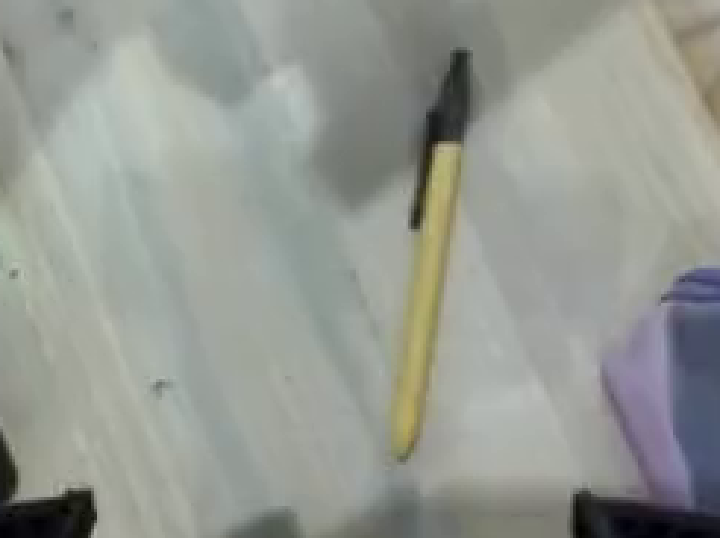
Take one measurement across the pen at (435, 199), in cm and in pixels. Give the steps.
Real span ≈ 14.9 cm
Opposite edges: (397, 457), (458, 50)
Span in the image = √((458 − 397)² + (457 − 50)²) = 412 px
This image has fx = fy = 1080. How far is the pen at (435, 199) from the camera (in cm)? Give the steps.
Depth = focal length × real span / span in the image = 1080 × 14.9 / 412 = 39.1 cm
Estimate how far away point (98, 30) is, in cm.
41.6
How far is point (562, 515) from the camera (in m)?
0.383
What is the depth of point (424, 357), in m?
0.387
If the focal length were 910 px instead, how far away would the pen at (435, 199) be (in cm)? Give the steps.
Depth = focal length × real span / span in the image = 910 × 14.9 / 412 = 32.9 cm
